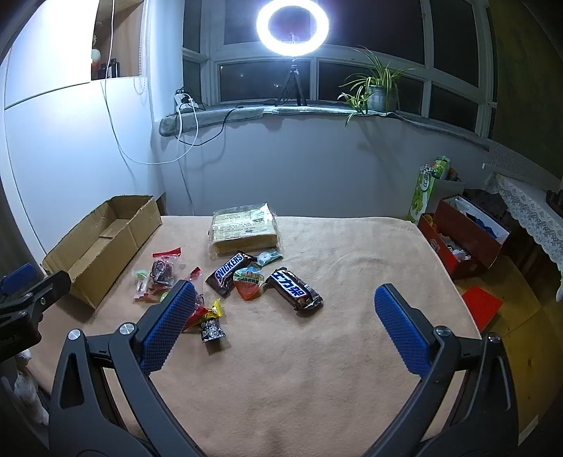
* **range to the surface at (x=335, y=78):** 47.2 inches
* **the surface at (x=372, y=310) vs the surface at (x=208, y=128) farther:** The surface at (x=208, y=128)
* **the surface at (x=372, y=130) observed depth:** 27.6 inches
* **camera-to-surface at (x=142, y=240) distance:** 13.7 inches
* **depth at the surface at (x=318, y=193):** 33.1 inches
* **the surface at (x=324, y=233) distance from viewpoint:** 15.3 inches
